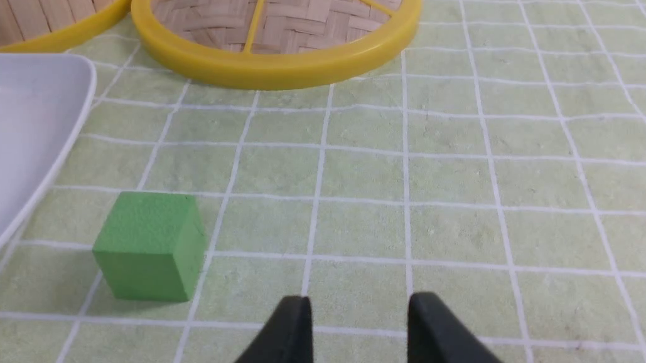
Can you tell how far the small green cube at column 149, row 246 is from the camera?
around 239 millimeters

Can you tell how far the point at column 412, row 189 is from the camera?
around 311 millimeters

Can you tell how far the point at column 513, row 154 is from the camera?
around 330 millimeters

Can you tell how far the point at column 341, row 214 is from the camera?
around 298 millimeters

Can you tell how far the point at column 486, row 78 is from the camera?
around 389 millimeters

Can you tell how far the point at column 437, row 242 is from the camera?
around 283 millimeters

